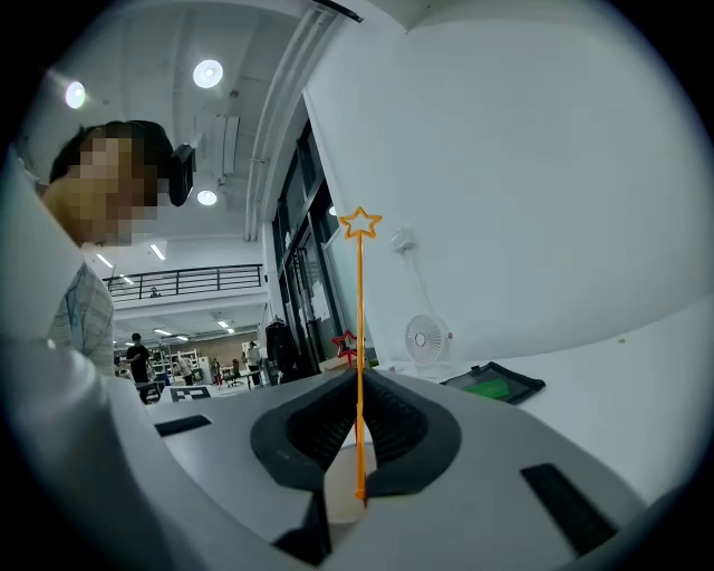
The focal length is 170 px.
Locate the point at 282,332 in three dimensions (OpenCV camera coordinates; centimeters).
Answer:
(-142.5, 85.7, 288.2)

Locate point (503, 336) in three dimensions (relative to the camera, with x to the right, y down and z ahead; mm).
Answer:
(419, 146, 396)

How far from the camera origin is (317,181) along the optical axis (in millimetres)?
1773

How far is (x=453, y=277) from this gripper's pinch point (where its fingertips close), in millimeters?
532

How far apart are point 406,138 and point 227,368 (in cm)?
604.3

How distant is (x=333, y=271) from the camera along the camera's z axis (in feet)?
6.160

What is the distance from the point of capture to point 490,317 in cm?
43.0

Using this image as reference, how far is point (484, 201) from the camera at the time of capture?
0.402 meters

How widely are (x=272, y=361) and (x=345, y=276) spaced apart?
2370mm

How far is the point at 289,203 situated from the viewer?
334.6 cm

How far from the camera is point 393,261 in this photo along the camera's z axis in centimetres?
73.8

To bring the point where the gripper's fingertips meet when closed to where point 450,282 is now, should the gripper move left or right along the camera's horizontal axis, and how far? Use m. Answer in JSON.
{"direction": "right", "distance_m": 0.312}

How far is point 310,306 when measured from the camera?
242.6cm

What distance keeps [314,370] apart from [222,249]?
416.1 centimetres

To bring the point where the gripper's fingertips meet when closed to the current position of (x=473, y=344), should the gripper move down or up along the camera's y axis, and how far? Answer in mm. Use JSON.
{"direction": "down", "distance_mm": 136}

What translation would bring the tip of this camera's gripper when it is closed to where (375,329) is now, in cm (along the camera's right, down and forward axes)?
(8.3, 16.8, 73.5)

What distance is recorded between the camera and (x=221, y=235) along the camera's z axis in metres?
3.951

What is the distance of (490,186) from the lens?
37.8 cm

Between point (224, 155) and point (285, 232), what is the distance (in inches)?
89.62

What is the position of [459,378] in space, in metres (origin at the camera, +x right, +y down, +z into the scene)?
(0.220, 0.206, 0.318)

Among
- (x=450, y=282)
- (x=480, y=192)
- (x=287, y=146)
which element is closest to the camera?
(x=480, y=192)

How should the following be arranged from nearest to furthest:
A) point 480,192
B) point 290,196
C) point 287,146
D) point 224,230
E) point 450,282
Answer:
point 480,192, point 450,282, point 287,146, point 290,196, point 224,230

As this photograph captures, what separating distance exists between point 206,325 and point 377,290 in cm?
551.2

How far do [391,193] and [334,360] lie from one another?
943 mm

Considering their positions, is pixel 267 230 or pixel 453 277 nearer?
pixel 453 277

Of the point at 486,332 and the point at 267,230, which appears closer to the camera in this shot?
the point at 486,332

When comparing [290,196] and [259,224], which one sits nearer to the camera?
[290,196]
